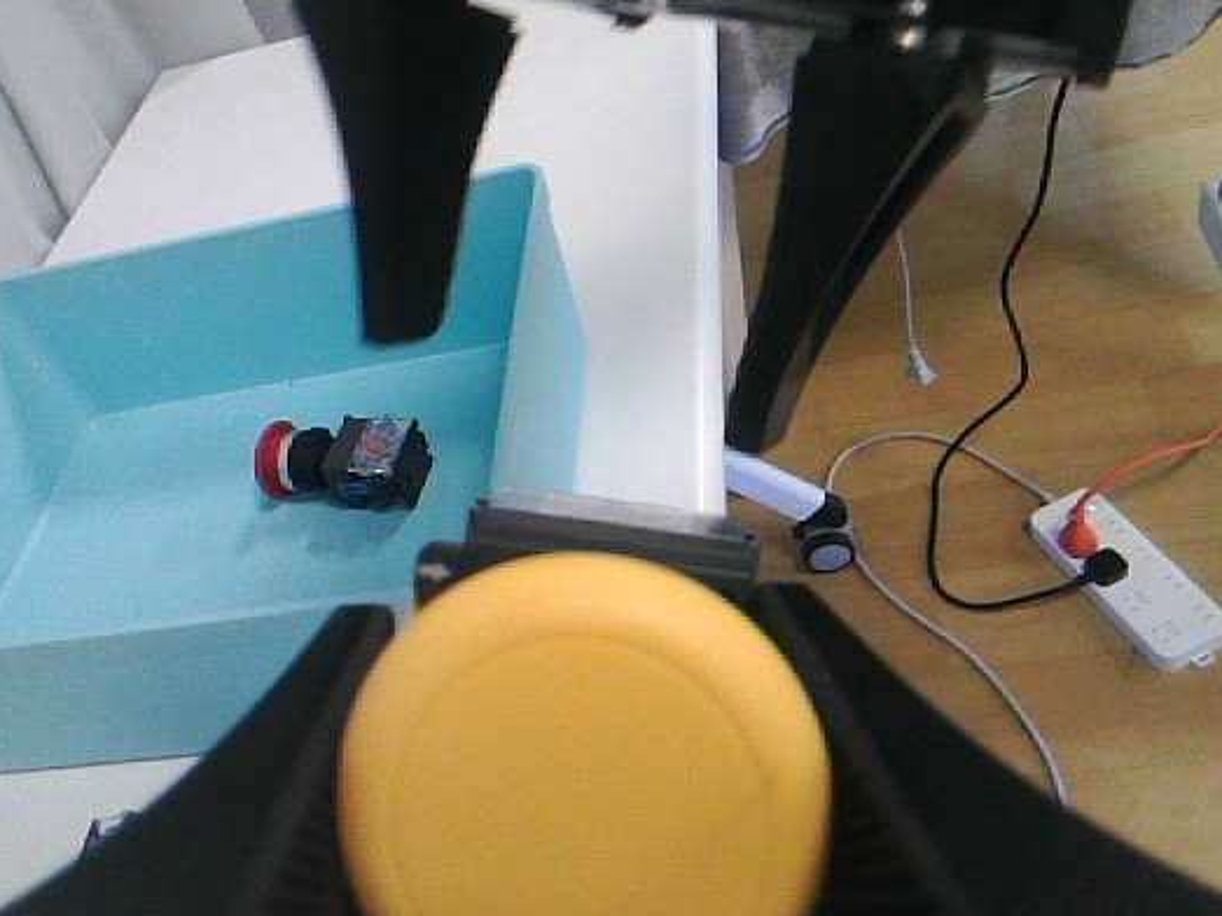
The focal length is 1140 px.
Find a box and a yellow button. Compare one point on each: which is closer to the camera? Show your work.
Box: at (80, 587), depth ≈ 55.8 cm
Yellow button: at (582, 786), depth ≈ 8.7 cm
Comparison: 8.7 < 55.8
Closer to the camera: yellow button
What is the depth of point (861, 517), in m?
1.426
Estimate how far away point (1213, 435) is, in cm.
137.7
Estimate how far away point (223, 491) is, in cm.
57.9
